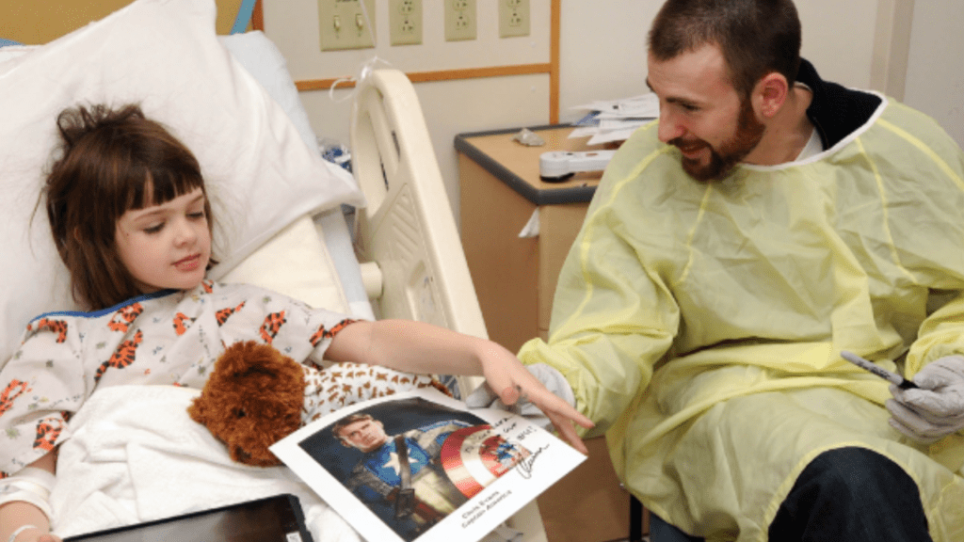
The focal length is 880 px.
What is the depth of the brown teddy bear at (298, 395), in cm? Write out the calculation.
Edges: (225, 350), (450, 395)
Real size ≈ 27.4 cm
Apparent size = √((450 - 225)² + (395 - 350)²) = 229 px
Depth = focal length × real size / apparent size = 880 × 27.4 / 229 = 105.3 cm
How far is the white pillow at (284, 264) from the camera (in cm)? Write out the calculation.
Edges: (220, 279), (350, 313)
Real size ≈ 21.6 cm
Apparent size = √((350 - 220)² + (313 - 279)²) = 134 px
Depth = focal length × real size / apparent size = 880 × 21.6 / 134 = 141.9 cm
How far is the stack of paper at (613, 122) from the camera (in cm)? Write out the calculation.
Edges: (574, 130), (658, 116)
Real size ≈ 18.4 cm
Apparent size = √((658 - 574)² + (130 - 116)²) = 85 px
Depth = focal length × real size / apparent size = 880 × 18.4 / 85 = 190.5 cm
